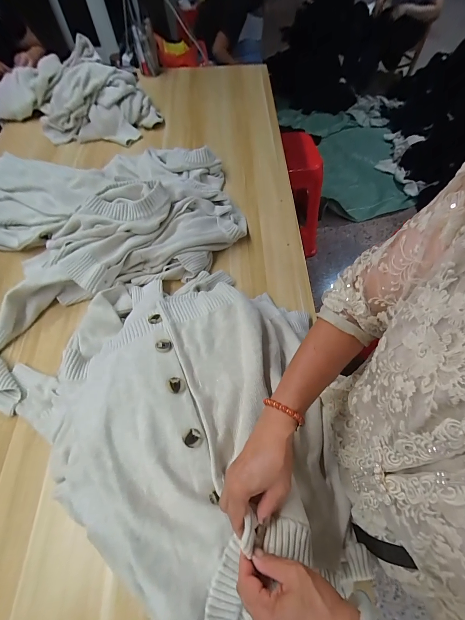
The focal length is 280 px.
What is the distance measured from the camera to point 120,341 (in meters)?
0.525

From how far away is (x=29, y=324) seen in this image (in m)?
0.675

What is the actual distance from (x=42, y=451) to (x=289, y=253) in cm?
73.6

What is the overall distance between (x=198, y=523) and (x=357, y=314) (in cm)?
33.3

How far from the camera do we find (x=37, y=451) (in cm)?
59.6

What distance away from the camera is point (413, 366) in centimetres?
23.9

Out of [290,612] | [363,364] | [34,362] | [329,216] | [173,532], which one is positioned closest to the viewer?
[290,612]

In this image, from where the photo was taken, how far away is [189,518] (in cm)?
34.7

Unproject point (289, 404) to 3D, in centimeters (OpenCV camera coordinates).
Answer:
(6.9, 11.5, 32.7)

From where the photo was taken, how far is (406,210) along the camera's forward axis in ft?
6.237

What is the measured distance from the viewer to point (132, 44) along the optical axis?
133.8 cm

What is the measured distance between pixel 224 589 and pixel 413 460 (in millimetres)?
279

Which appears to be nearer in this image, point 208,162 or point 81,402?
point 81,402

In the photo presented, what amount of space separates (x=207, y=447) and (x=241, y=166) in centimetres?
85.8

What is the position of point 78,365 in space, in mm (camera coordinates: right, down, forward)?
(-275, 104, 519)

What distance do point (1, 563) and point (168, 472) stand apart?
0.388m

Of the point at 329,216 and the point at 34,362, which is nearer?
the point at 34,362

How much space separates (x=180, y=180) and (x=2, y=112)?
33.25 inches

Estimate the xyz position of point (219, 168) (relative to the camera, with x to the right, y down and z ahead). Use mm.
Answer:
(-34, -424, 928)

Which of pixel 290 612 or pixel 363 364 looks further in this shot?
pixel 363 364

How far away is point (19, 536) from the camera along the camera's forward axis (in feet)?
1.660

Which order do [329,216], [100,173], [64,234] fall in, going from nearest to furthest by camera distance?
1. [64,234]
2. [100,173]
3. [329,216]

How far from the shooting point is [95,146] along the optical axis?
108.0cm
